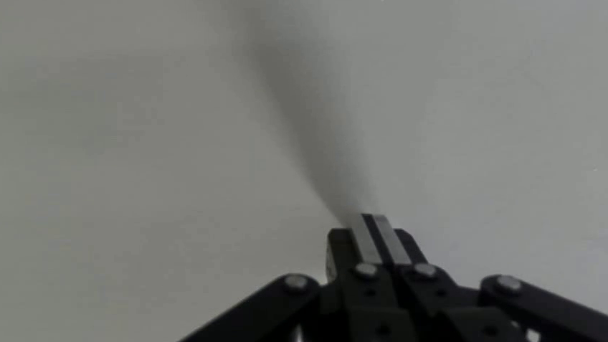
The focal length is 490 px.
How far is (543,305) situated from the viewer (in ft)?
0.381

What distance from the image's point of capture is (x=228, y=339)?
0.099 meters

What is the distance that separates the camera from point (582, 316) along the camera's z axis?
0.112 metres

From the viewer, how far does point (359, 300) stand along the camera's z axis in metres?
0.112

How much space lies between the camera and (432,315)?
0.110 m

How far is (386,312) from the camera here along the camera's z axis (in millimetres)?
102

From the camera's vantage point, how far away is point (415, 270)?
12.9cm

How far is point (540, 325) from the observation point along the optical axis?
0.364 feet

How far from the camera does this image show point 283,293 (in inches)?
4.60
